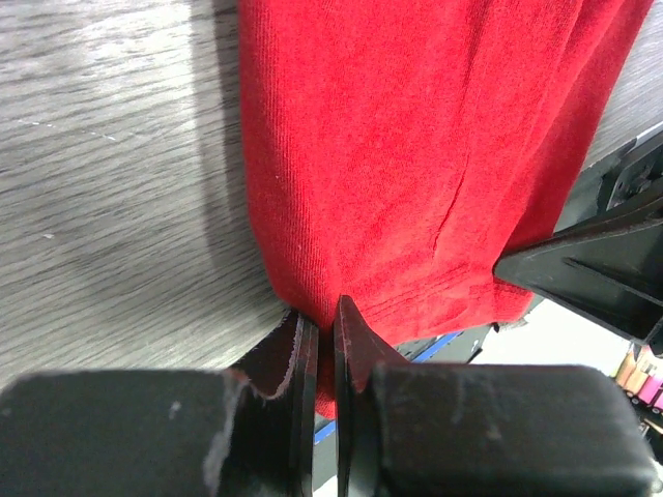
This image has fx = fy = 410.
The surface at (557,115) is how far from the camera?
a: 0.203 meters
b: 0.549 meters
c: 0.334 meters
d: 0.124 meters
a
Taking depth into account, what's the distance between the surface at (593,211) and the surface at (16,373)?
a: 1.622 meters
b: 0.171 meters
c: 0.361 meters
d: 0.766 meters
c
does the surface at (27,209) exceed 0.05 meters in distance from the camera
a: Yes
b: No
a
